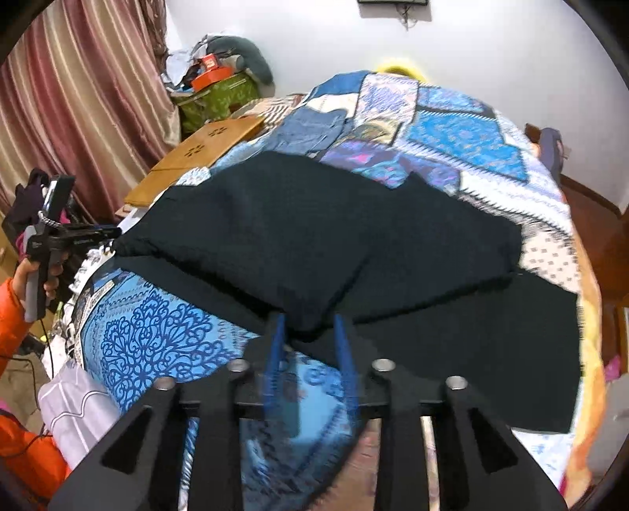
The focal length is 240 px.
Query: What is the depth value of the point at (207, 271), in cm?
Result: 17.2 cm.
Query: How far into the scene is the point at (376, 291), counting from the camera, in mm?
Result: 160 mm.
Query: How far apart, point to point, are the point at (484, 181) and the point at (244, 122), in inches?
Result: 32.3 in.
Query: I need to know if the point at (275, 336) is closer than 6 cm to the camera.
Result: No.
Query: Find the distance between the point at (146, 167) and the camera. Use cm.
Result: 130.7 cm.
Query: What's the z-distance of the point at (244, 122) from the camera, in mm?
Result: 792 mm.
